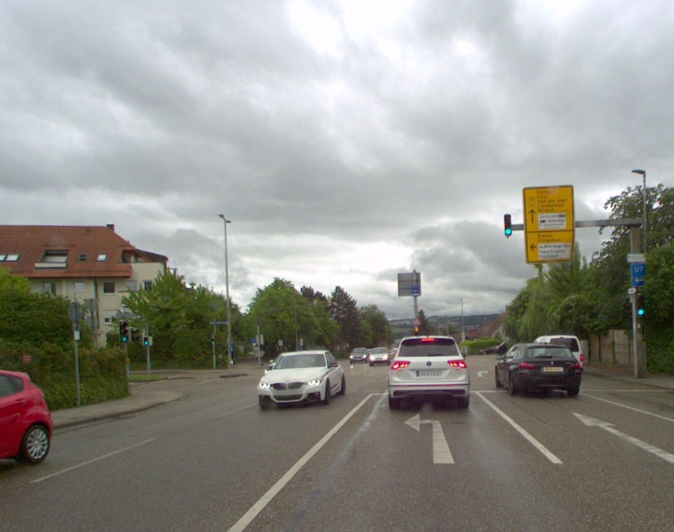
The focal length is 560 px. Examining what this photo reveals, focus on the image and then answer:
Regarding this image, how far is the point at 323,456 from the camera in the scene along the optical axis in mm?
7149

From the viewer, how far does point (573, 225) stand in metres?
21.2

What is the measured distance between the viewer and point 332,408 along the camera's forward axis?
13.1 m

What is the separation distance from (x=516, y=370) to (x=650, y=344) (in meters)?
12.3

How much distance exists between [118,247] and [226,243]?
1030 inches

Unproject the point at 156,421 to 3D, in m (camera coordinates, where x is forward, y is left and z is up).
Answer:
(13.02, 4.05, -3.55)

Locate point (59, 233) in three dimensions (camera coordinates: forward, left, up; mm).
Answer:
(61347, 27600, 2796)

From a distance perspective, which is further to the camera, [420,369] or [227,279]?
[227,279]

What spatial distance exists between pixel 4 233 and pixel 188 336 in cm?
2455

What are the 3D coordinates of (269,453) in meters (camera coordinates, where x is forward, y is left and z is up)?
(7.58, 0.91, -2.56)

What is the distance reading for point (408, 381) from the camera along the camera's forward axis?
11.5 metres

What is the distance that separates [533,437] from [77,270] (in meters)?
55.4

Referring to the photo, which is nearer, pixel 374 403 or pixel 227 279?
pixel 374 403

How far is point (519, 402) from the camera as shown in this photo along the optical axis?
1258cm

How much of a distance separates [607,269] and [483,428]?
709 inches

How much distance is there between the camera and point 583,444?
23.6ft

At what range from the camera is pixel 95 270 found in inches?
2226

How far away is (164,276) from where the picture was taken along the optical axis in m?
52.7

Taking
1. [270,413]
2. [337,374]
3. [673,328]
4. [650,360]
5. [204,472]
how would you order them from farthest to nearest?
[650,360]
[673,328]
[337,374]
[270,413]
[204,472]

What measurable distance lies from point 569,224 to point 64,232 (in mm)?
54387

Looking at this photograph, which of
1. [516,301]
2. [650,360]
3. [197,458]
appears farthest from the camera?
[516,301]

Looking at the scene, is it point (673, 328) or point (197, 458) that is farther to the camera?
point (673, 328)

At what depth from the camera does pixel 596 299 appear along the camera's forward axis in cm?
2902
